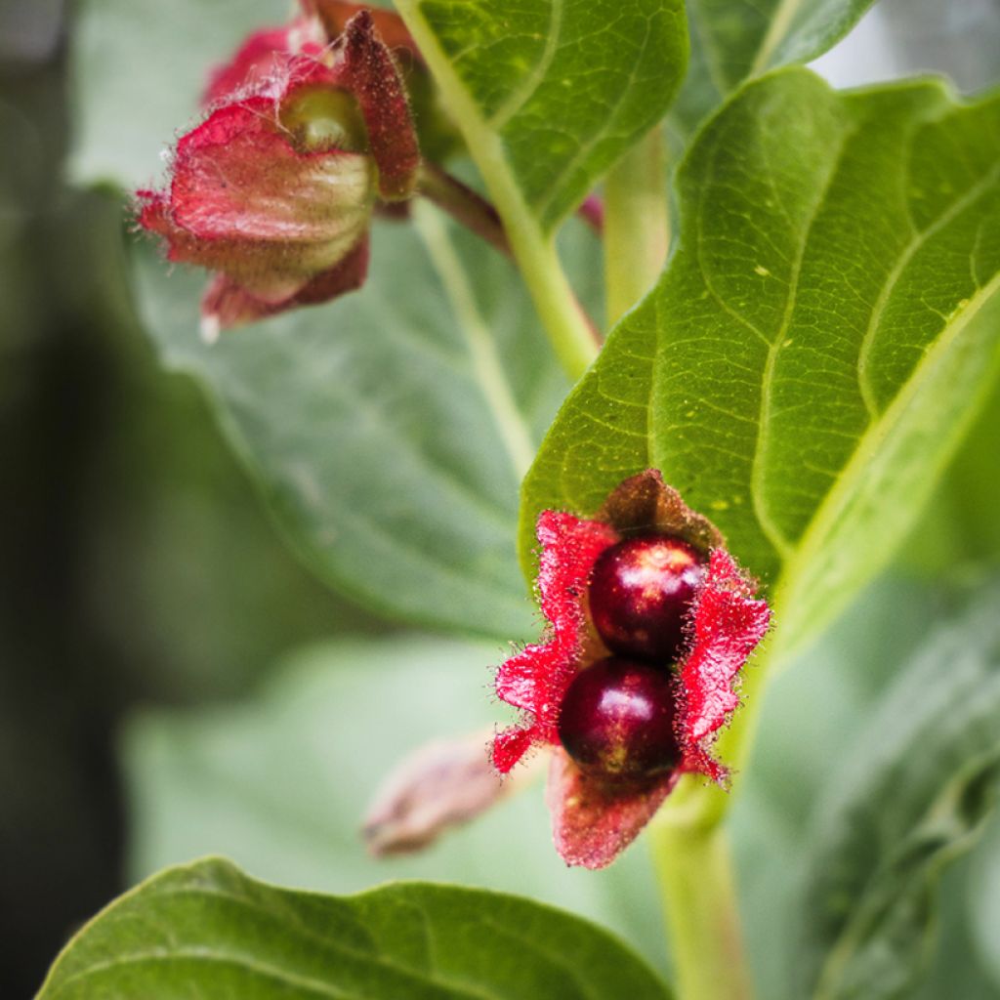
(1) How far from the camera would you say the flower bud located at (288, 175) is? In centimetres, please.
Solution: 13.4
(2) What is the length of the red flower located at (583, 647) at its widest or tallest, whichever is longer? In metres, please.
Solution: 0.028
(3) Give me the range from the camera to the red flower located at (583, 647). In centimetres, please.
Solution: 13.1
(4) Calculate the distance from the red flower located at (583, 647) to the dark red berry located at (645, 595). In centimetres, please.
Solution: 0.6
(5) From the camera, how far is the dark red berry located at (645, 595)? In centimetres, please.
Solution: 12.9
